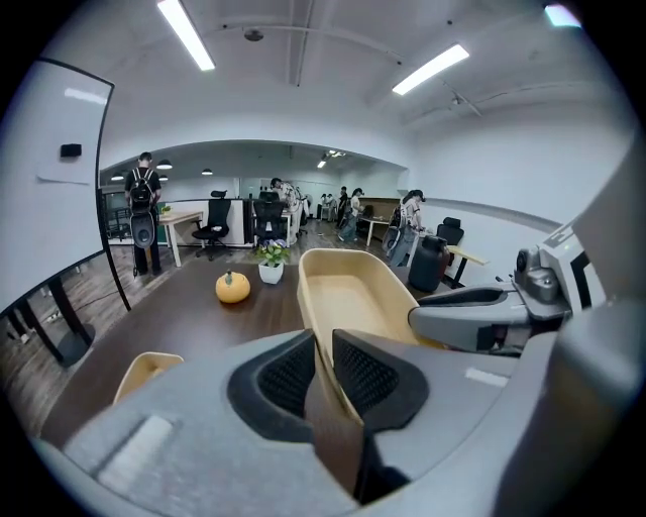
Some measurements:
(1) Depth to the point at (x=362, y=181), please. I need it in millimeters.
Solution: approx. 5252 millimeters
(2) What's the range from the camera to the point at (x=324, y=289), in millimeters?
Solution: approx. 168 millimeters
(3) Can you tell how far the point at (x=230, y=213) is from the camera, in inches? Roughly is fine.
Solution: approx. 100 inches
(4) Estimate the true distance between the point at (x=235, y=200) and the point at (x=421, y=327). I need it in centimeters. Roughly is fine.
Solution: approx. 309 centimeters
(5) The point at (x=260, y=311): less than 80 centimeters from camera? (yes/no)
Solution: yes
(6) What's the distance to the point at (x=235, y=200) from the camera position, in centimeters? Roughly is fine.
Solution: approx. 247 centimeters
